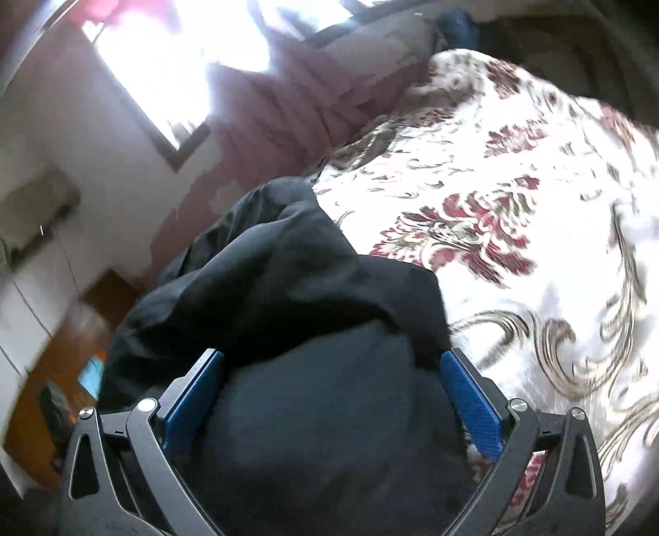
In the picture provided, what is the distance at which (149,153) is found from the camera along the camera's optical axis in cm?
94.2

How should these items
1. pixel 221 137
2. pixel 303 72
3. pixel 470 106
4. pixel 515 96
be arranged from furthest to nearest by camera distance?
1. pixel 221 137
2. pixel 303 72
3. pixel 470 106
4. pixel 515 96

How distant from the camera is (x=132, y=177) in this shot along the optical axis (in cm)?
98.3

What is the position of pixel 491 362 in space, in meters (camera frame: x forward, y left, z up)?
(0.097, -0.074, -0.041)

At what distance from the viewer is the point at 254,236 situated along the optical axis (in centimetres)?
14.4

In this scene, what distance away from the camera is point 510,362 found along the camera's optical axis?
8.9 centimetres

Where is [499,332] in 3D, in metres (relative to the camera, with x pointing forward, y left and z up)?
(0.105, -0.083, -0.029)

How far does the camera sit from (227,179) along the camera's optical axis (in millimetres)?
1039

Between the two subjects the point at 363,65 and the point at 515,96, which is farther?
the point at 363,65

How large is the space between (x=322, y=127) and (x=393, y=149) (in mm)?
469

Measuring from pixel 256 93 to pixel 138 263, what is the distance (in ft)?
3.951

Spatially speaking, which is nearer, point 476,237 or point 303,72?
point 476,237

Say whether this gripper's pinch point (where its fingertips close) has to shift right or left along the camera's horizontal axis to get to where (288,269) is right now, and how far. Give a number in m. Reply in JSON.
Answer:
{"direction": "left", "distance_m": 0.026}

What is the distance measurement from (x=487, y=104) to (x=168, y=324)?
0.688m

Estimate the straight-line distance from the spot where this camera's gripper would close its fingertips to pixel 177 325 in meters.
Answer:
0.101

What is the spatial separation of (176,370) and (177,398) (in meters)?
0.089

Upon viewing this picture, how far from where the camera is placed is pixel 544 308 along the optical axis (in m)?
0.096

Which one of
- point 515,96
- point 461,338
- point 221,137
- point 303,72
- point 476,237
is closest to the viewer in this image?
point 461,338

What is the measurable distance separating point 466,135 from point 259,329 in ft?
1.537

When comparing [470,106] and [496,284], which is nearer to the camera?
[496,284]

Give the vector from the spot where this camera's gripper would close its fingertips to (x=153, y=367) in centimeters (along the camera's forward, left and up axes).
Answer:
(0.7, 13.0, -2.9)

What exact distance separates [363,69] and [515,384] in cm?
112.3

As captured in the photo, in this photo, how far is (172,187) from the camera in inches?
40.88

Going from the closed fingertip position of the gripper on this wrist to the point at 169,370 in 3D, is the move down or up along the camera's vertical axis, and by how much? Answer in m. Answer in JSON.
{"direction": "down", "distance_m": 0.029}

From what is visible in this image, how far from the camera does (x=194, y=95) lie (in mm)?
864

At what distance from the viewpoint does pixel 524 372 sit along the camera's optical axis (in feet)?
0.267

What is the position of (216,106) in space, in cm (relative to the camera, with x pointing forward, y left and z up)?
(83.4, 52.4, 74.3)
